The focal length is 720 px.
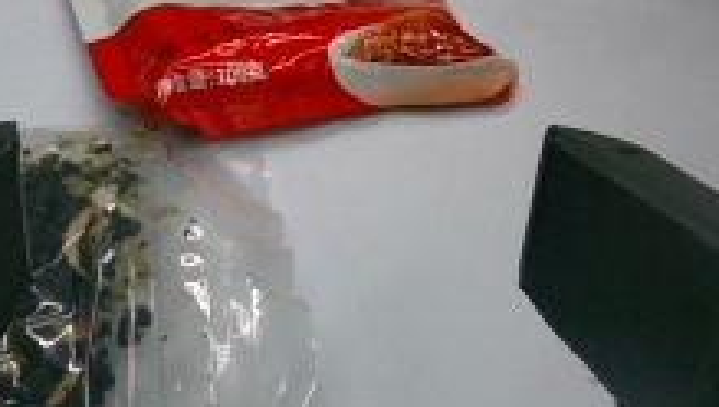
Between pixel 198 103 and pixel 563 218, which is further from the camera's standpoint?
pixel 198 103

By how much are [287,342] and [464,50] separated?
0.133 meters

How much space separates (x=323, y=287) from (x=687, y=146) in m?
0.150

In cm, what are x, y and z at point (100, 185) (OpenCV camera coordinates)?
(-7.0, -0.5, 18.4)

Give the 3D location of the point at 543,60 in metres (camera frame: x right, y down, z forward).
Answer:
(0.070, -0.056, 0.296)

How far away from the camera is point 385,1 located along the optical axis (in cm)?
27.2

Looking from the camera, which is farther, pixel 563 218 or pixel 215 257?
pixel 215 257

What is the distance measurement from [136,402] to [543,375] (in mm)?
104

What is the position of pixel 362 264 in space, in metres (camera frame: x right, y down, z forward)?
(0.000, 0.017, 0.206)

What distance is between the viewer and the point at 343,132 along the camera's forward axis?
0.244 meters

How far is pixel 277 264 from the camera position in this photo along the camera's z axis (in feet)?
0.633

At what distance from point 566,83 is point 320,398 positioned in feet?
0.558

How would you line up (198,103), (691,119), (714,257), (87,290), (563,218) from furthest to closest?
(691,119)
(198,103)
(87,290)
(563,218)
(714,257)

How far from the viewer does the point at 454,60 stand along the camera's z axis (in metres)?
0.256

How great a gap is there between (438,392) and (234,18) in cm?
14.1

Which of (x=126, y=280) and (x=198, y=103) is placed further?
(x=198, y=103)

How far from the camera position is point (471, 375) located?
0.187 m

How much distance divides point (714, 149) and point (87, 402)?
9.03 inches

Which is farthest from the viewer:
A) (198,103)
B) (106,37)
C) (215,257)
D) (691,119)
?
(691,119)

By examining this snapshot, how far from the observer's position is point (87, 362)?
147 mm

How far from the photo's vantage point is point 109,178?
187 mm

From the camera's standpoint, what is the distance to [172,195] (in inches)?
7.49

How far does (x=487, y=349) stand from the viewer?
0.636 feet
